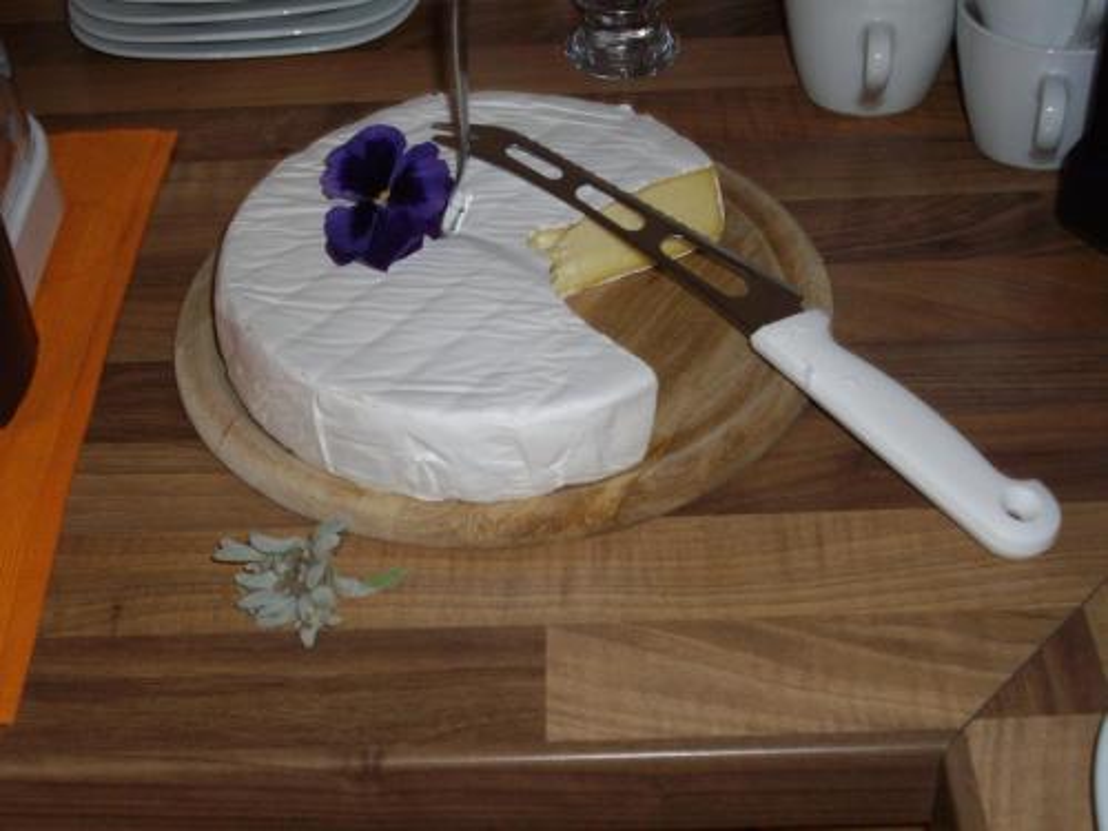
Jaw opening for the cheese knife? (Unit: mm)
Just about 26 millimetres.
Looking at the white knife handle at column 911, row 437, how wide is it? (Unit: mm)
I'd say 24 millimetres.
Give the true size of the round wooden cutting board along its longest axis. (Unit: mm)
I make the round wooden cutting board about 225 millimetres.
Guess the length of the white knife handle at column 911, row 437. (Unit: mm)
About 123 millimetres.
